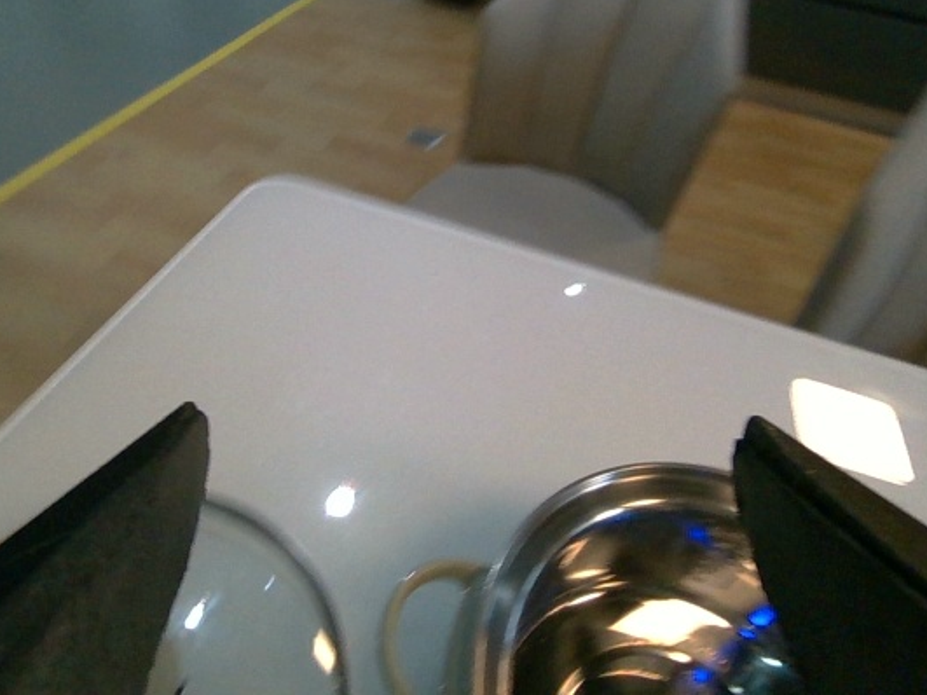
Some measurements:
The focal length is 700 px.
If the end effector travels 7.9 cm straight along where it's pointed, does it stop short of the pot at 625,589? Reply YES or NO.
YES.
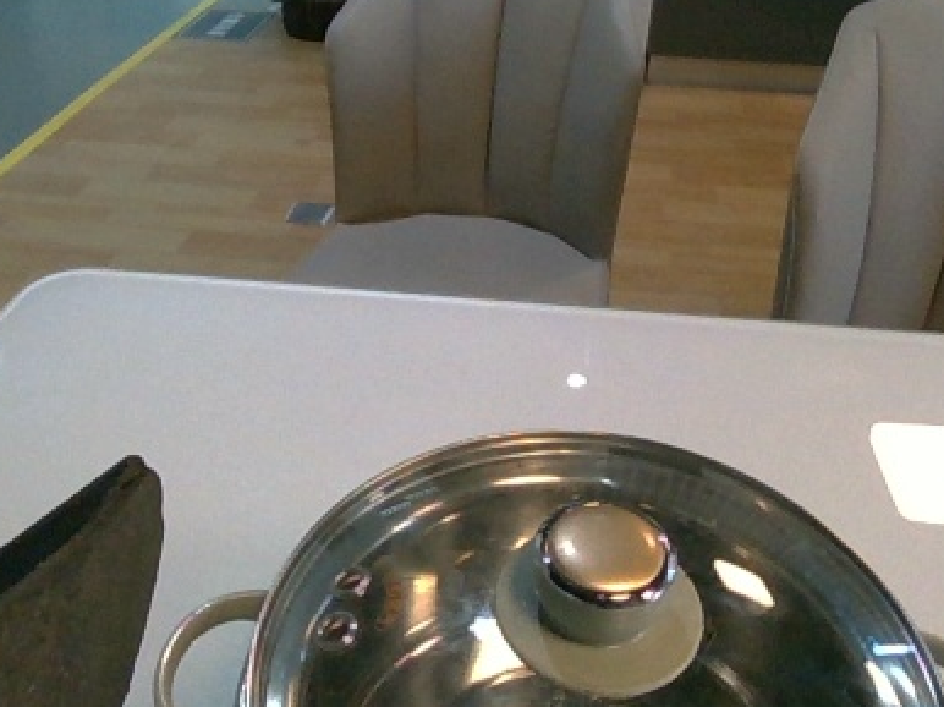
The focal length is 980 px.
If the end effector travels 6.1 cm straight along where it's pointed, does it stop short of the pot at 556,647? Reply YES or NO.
YES.
